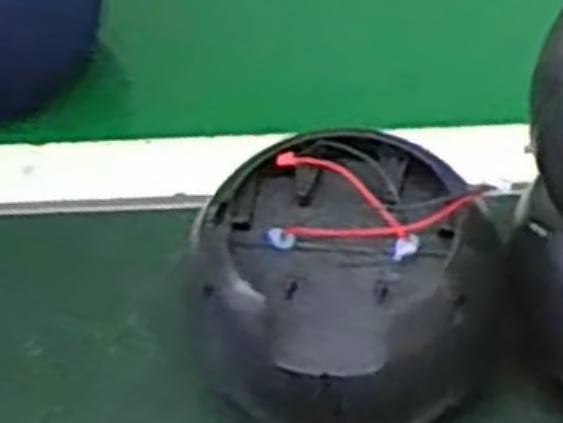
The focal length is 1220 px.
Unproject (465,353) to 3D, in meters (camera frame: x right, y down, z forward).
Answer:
(0.078, 0.060, 0.515)

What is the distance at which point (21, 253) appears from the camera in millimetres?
612

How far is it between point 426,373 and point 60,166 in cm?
23.5

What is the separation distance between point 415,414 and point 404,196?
0.307ft

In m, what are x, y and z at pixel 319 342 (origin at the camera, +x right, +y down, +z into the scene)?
(0.015, 0.051, 0.473)

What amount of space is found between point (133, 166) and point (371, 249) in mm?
185

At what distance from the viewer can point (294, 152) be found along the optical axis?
514 mm

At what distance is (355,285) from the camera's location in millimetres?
489

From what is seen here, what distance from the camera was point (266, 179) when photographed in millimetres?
515

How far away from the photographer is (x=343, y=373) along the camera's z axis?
466 mm

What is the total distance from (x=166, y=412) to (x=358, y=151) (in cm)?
14.9

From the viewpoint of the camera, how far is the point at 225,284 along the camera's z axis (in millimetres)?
480

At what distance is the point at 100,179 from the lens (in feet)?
2.093

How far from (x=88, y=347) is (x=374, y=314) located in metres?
0.159

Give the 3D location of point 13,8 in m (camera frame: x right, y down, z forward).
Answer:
(-0.150, -0.113, 0.700)

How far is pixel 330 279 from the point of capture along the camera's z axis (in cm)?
49.0

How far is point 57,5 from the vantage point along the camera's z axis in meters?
0.702
